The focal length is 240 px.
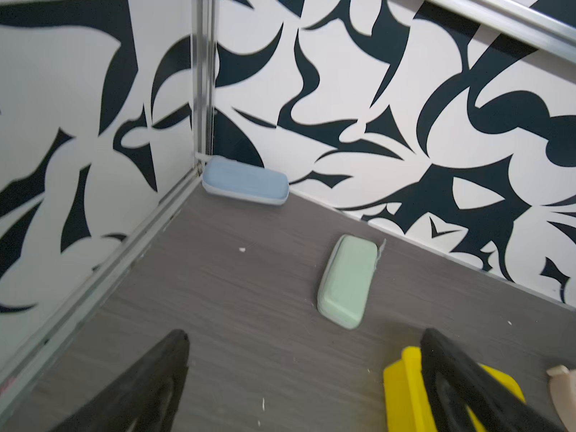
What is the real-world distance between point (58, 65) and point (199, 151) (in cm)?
29.9

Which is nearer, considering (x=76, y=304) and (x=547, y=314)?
(x=76, y=304)

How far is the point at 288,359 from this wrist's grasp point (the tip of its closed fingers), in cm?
29.3

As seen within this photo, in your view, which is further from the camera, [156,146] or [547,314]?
[547,314]

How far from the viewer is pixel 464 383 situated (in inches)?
2.73

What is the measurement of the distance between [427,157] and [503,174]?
5.79 inches

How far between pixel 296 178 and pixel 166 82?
304mm

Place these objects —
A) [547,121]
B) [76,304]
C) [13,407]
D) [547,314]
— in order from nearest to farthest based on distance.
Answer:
[13,407] → [76,304] → [547,121] → [547,314]

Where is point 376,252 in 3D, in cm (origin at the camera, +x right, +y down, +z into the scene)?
(17.7, 6.7, 47.5)

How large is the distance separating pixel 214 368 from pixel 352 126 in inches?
17.44

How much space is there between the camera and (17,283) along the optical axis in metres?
0.291

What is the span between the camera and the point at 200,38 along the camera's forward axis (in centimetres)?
41.9

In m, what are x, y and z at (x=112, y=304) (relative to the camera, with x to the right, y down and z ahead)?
(-0.240, 0.114, 0.343)

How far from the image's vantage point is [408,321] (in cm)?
44.1

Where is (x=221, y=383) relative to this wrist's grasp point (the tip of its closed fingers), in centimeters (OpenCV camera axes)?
(-8.6, 15.0, 21.9)

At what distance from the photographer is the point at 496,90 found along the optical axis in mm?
383

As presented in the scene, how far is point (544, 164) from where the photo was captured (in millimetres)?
429

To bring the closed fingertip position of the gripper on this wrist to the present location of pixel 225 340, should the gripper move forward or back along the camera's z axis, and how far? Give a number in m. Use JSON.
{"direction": "forward", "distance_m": 0.252}

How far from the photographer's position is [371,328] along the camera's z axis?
0.413 metres

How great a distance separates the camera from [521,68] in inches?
14.10

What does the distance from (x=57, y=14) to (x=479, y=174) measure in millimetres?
658

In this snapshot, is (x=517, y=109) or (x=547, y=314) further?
(x=547, y=314)

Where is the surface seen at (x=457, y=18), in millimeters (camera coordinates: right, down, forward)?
(252, -275, 344)

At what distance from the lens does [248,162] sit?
0.574 metres

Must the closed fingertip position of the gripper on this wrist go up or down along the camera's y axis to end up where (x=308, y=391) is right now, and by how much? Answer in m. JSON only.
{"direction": "down", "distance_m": 0.174}

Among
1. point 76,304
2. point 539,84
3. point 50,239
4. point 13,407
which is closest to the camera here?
point 13,407

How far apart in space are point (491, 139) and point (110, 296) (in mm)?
668
